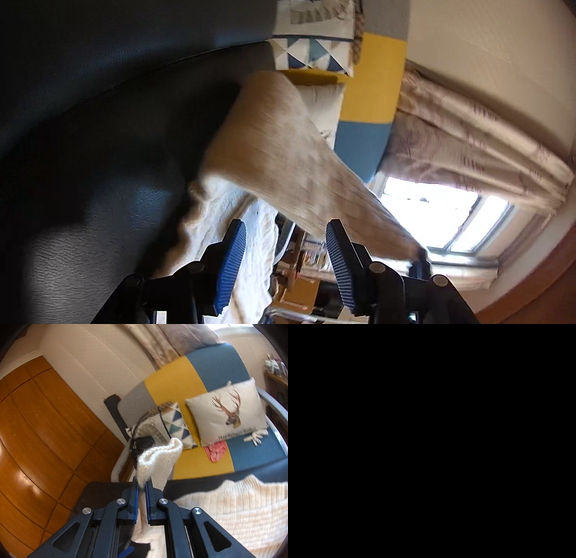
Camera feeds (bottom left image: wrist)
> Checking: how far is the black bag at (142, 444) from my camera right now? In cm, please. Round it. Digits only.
75
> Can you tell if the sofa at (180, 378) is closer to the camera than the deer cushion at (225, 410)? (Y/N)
N
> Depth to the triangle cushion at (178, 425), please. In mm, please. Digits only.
650
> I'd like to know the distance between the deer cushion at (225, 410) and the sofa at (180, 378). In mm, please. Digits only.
348
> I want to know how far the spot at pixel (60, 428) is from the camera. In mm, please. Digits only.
990
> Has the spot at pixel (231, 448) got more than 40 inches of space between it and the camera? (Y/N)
N
